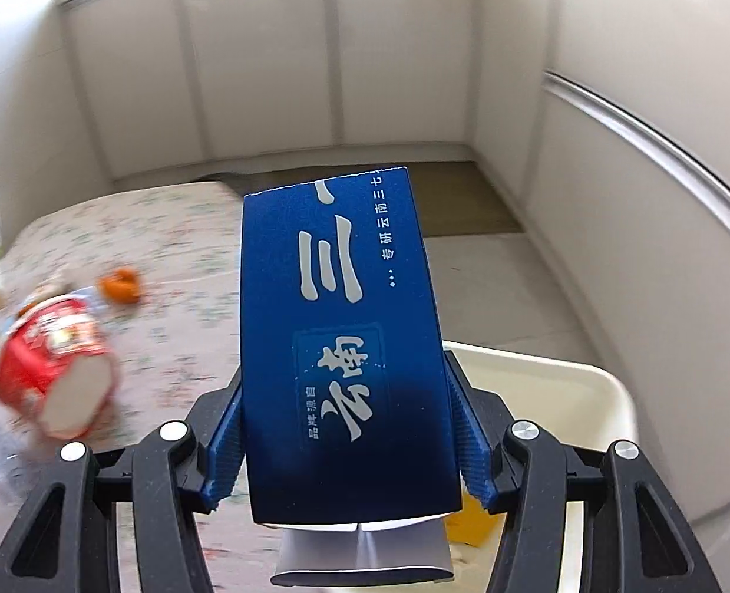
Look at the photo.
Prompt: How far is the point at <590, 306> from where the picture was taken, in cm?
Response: 55.6 centimetres, roughly.

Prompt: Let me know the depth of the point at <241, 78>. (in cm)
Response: Roughly 81.9 centimetres from the viewpoint.

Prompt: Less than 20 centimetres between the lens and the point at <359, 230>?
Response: yes

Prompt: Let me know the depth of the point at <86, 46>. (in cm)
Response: About 62.6 centimetres.

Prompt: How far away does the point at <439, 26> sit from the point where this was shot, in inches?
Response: Roughly 30.1 inches.

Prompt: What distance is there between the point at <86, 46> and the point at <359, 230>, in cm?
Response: It comes to 118.5 centimetres.

